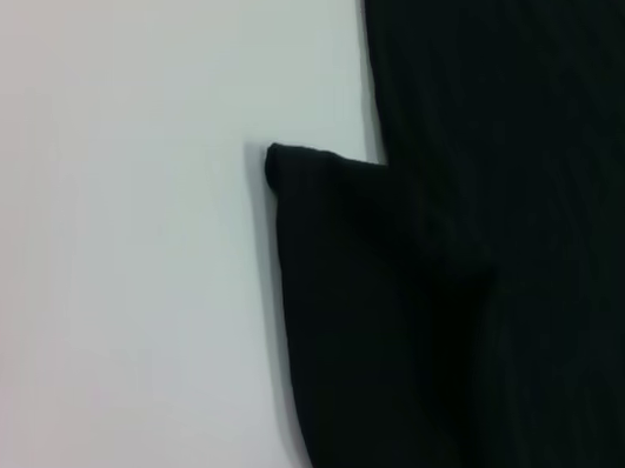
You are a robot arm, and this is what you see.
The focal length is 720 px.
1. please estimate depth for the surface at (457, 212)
30.3 centimeters, roughly.
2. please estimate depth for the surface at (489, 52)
39.0 centimeters, roughly.
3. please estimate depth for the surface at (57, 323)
18.1 centimeters, roughly.
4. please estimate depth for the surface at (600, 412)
29.1 centimeters, roughly.
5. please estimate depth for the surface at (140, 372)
18.8 centimeters, roughly.
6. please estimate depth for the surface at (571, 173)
37.7 centimeters, roughly.
